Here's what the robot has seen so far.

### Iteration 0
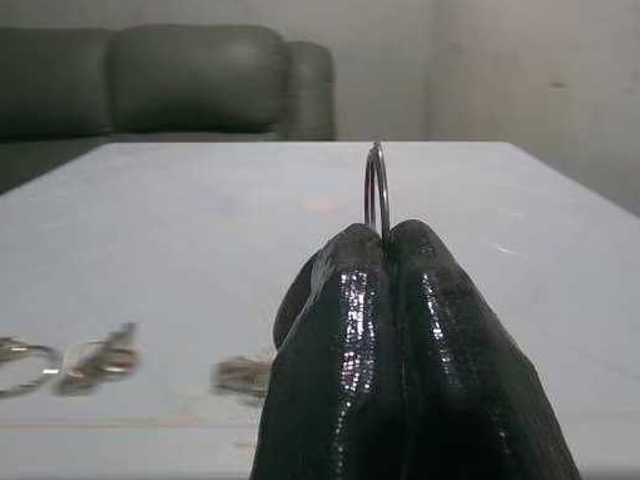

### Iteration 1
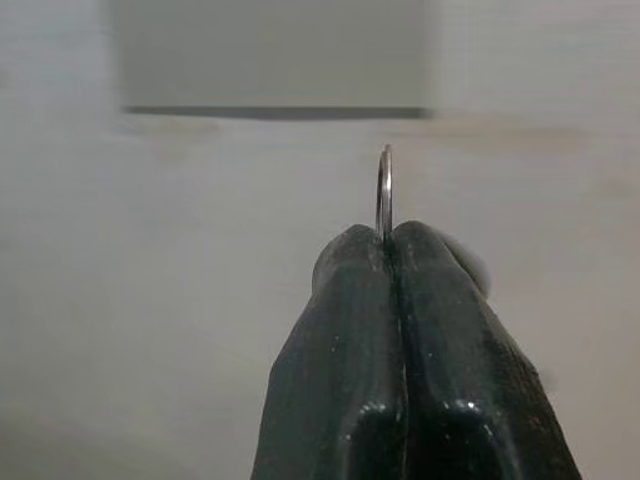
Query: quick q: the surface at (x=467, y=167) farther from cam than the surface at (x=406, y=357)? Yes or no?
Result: yes
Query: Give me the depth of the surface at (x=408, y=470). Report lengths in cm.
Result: 6.3
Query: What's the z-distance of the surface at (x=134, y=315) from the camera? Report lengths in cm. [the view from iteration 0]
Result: 36.4
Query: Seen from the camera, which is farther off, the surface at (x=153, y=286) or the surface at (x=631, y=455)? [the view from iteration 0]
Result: surface at (x=153, y=286)
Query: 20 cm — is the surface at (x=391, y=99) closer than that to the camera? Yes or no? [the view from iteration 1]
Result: no
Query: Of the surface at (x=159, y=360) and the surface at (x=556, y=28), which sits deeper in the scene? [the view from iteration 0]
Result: surface at (x=556, y=28)
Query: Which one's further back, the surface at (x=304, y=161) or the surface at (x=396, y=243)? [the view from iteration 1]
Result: surface at (x=304, y=161)
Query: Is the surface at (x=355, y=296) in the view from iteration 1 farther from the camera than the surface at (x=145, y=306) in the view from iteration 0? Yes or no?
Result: no
